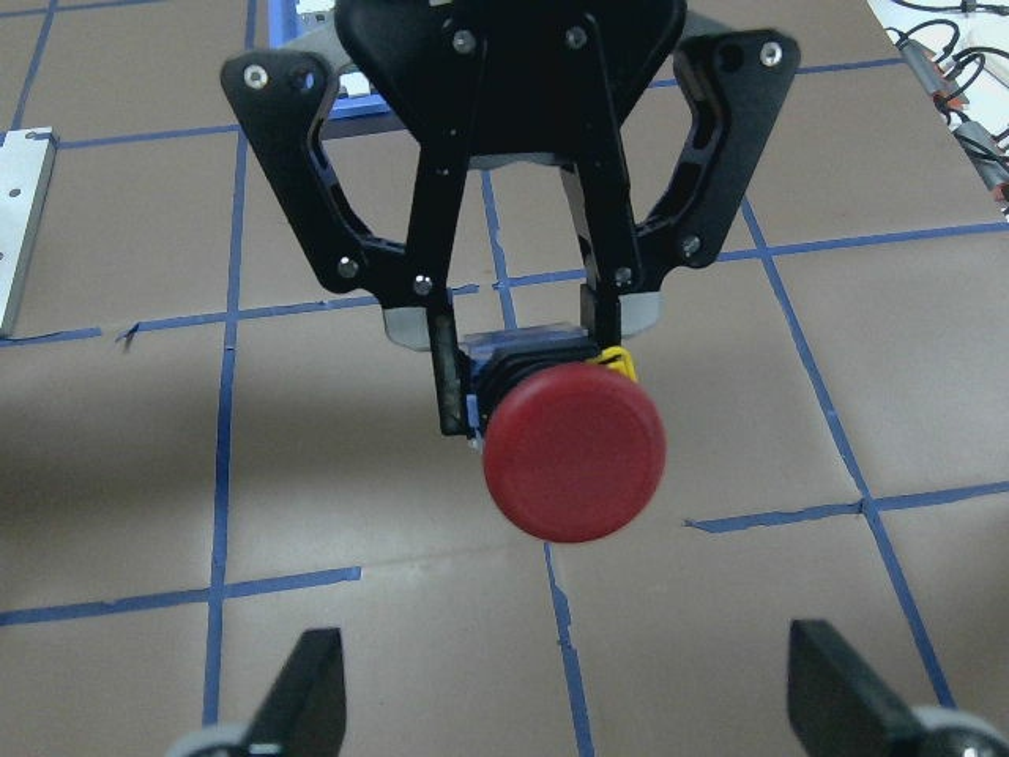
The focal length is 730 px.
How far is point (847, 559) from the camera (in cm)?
52.1
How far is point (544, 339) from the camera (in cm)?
21.0
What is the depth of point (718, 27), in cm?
18.4
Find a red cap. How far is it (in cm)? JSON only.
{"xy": [576, 437], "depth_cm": 18.2}
